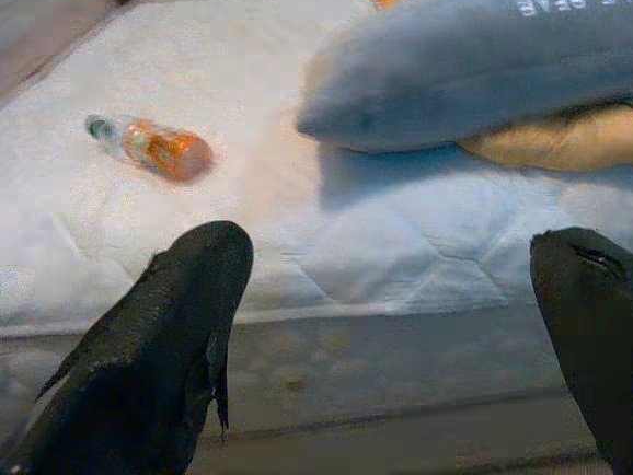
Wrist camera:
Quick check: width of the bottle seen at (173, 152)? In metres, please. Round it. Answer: Around 0.05m
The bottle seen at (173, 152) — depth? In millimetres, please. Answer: Around 496mm
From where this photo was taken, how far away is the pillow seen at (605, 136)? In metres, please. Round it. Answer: Around 0.42m
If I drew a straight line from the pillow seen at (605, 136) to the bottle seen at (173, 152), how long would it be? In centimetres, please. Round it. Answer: Around 44cm
